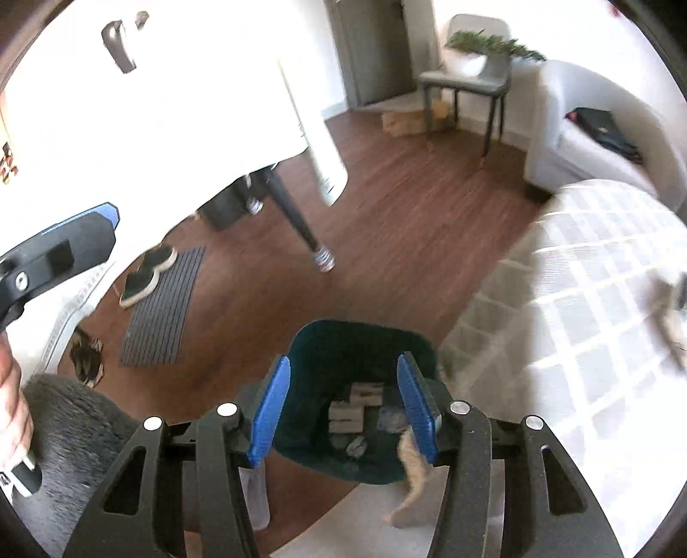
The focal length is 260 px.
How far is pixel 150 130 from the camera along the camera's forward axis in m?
0.264

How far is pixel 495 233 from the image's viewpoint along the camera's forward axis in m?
0.812

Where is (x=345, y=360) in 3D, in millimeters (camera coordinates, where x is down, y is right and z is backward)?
(150, 6, -541)

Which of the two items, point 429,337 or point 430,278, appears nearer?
point 429,337

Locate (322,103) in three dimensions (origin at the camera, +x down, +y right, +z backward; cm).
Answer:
(-149.0, -16.5, -172.4)

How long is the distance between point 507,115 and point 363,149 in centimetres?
91.2

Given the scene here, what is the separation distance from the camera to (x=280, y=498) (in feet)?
1.555

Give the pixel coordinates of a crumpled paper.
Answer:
[388,419]

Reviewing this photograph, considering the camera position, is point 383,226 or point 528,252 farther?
point 383,226

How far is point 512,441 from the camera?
2.38 inches

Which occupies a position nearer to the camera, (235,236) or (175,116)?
(175,116)

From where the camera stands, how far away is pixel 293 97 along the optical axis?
382mm

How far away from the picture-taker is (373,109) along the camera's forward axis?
5.902ft

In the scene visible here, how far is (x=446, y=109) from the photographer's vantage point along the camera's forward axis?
4.116ft

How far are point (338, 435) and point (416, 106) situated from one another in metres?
2.249

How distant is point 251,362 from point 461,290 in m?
0.644

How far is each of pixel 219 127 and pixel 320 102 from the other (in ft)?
6.021

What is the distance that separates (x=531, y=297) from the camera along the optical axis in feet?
0.384
